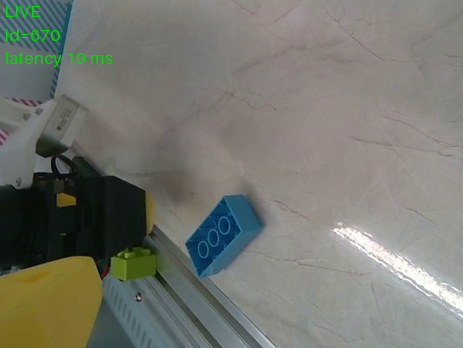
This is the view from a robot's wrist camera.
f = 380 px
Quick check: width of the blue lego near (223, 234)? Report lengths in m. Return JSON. {"answer_m": 0.038}
